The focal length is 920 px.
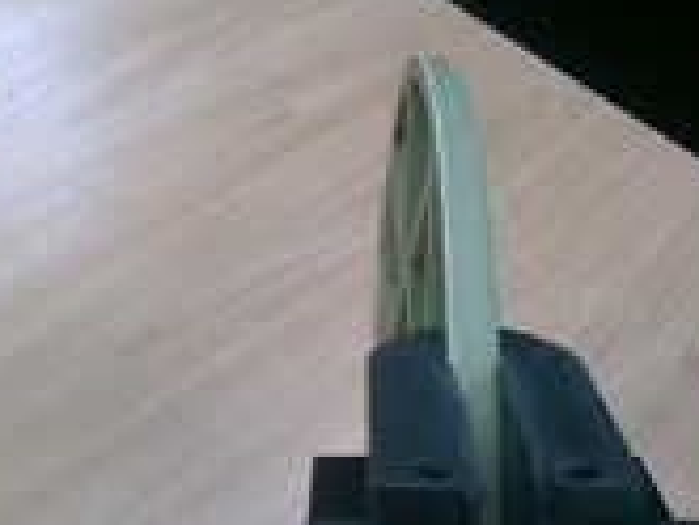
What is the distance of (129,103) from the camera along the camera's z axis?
0.403m

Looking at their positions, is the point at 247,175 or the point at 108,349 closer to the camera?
the point at 108,349

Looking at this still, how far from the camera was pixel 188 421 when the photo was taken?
0.297 metres

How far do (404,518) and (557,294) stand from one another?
29.9 centimetres

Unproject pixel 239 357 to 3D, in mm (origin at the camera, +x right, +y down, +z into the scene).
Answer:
(-38, 33, 318)

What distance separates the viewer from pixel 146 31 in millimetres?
442

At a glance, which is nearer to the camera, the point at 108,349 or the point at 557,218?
the point at 108,349

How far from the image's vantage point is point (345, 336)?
33.3 cm

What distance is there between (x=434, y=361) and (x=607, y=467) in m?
0.027

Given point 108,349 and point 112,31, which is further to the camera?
point 112,31

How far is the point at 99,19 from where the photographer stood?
0.442 m

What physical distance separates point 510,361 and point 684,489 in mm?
238

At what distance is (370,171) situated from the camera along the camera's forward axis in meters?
0.399

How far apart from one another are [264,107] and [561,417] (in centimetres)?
34.4

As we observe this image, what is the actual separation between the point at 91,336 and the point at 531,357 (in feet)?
0.780

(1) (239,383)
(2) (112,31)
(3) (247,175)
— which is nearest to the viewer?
(1) (239,383)

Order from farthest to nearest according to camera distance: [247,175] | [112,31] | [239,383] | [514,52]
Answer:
[514,52]
[112,31]
[247,175]
[239,383]

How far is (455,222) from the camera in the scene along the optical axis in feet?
0.387

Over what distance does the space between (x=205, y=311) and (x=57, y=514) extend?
0.303ft

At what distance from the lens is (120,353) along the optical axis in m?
0.311

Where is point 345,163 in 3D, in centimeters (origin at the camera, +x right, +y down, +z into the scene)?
(-0.2, -4.2, 39.9)

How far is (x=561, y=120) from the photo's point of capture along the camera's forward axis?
0.447 meters

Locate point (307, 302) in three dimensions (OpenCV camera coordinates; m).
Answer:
(-0.016, 0.015, 0.341)
